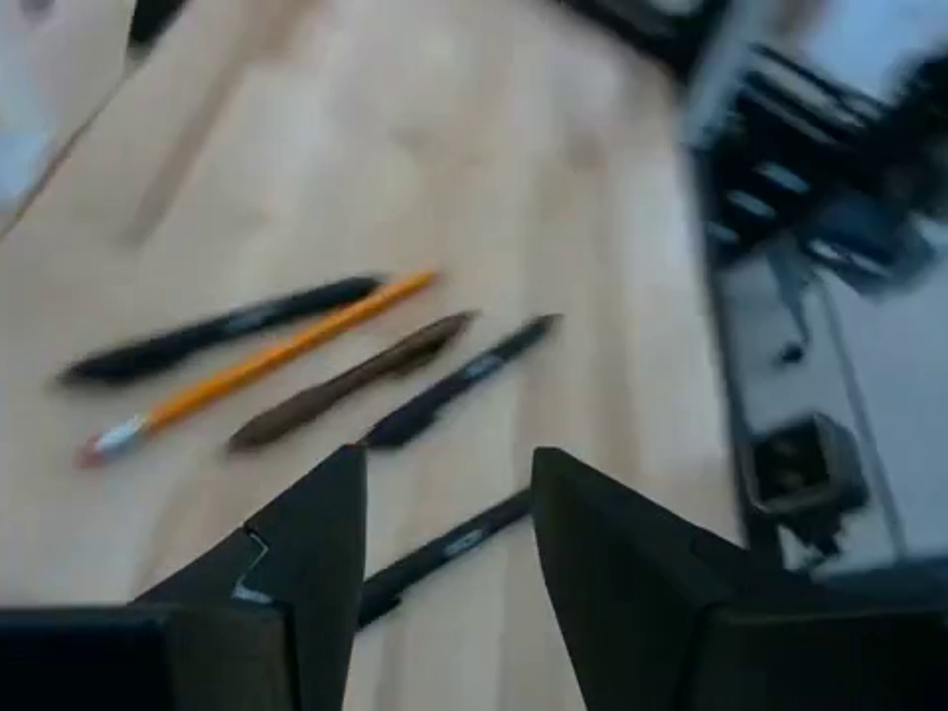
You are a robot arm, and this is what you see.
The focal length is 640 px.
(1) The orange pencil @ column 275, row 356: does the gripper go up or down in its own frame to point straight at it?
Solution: Down.
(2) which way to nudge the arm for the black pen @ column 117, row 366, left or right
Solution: Left.
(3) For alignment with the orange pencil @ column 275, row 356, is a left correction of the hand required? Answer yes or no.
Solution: Yes.
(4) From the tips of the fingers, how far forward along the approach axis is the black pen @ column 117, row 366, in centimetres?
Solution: 11.4 centimetres.
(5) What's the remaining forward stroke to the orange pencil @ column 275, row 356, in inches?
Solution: 5.7 inches.
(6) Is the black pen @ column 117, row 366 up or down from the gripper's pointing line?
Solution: Down.
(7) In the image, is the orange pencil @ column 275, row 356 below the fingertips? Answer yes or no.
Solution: No.
